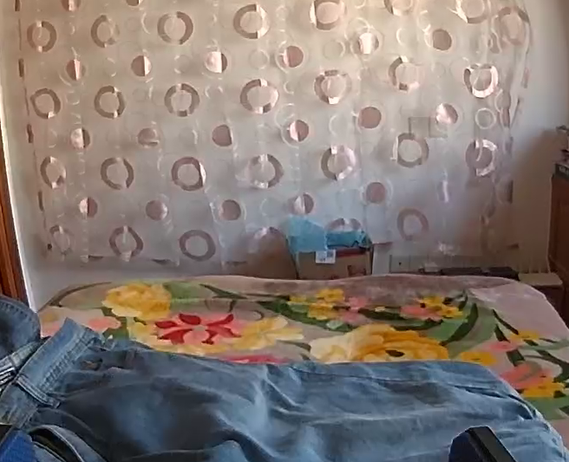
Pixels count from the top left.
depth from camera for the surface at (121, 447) ~320 mm
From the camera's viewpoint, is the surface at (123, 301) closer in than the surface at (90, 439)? Nope
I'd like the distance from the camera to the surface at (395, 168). ~2033 mm
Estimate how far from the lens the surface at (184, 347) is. ~1095 mm
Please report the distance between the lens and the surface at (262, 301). ~1360 mm
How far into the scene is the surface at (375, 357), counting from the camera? ~1029 mm
